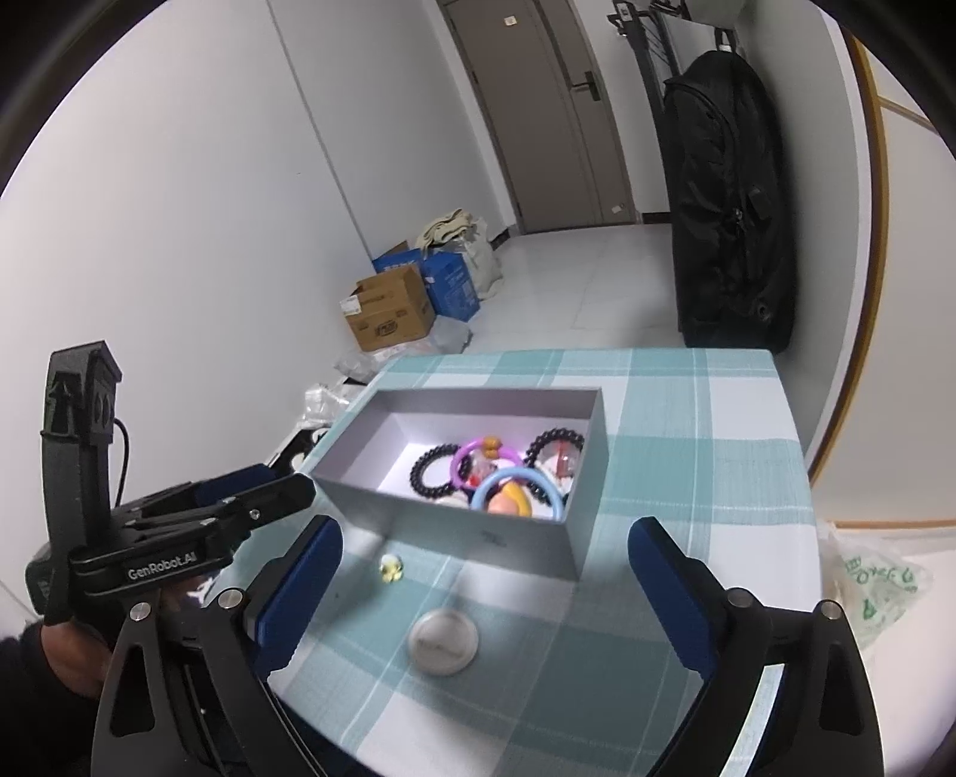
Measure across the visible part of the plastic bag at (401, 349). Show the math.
Real size ≈ 50.0 cm
Opposite edges: (338, 370), (469, 327)
Size in pixels = √((469 − 338)² + (370 − 327)²) = 138 px
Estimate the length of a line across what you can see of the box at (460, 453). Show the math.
Real size ≈ 11.3 cm
Opposite edges: (444, 553), (472, 389)
Size in pixels = √((472 − 444)² + (553 − 389)²) = 166 px
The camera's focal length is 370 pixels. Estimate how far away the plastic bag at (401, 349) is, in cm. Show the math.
Distance = focal length × real size / size in pixels = 370 × 50.0 / 138 = 134.1 cm
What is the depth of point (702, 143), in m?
0.26
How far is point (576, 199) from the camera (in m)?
2.11
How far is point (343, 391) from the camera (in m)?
1.13
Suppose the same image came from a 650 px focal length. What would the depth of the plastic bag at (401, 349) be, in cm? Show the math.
Distance = focal length × real size / size in pixels = 650 × 50.0 / 138 = 235.5 cm
